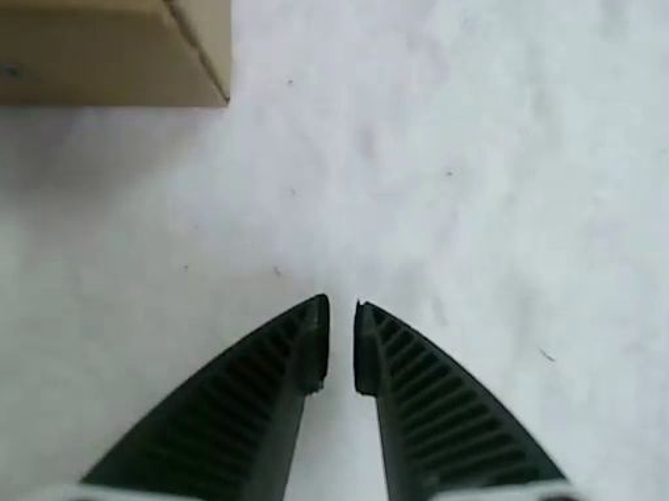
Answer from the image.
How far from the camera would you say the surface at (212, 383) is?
4.2 inches
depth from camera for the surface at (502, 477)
3.4 inches
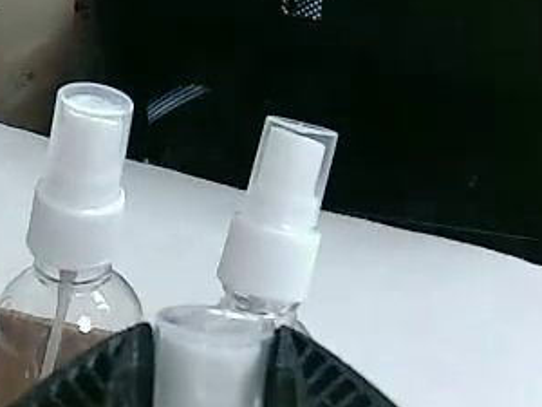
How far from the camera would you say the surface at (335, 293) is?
14.1 inches
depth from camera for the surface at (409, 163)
27.1 inches
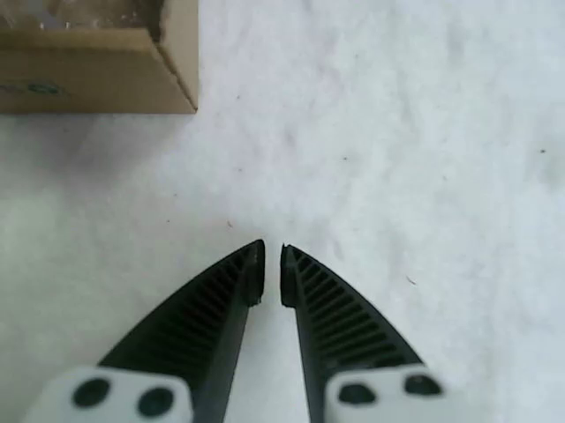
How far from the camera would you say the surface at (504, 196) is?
6.0 inches
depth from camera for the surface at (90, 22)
5.7 inches
